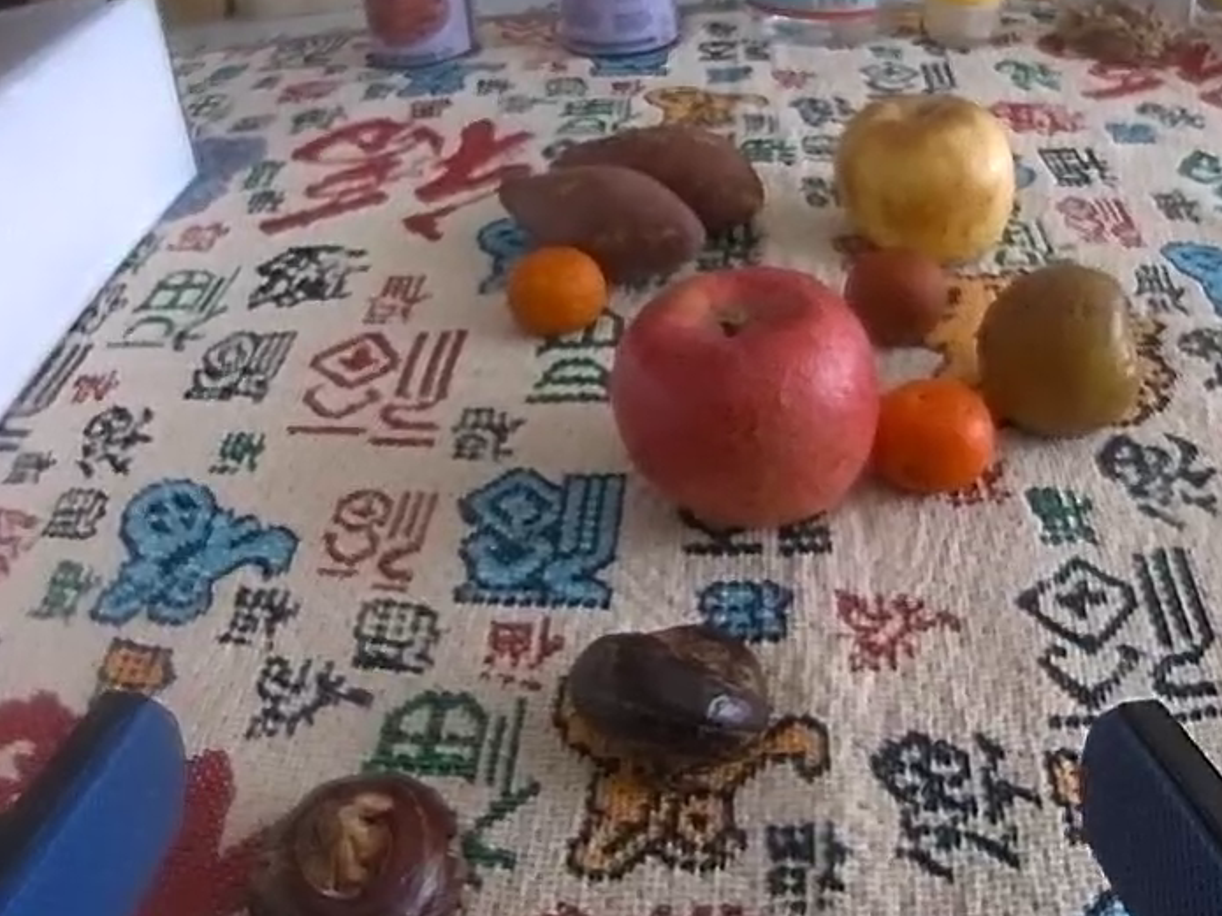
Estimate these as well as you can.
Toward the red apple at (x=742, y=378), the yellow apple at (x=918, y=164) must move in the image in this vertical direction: down.
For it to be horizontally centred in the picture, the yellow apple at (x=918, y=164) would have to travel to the left.
